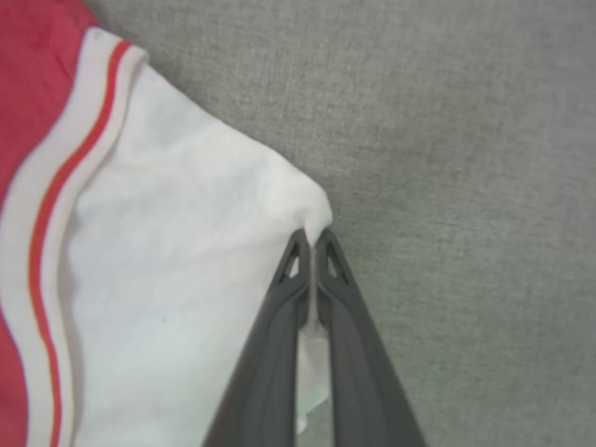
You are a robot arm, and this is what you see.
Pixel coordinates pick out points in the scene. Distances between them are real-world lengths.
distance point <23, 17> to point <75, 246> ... 8.0 cm.
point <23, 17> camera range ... 9.9 cm.
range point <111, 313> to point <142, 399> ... 3.4 cm.
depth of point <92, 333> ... 11.0 cm.
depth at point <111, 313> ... 10.9 cm.
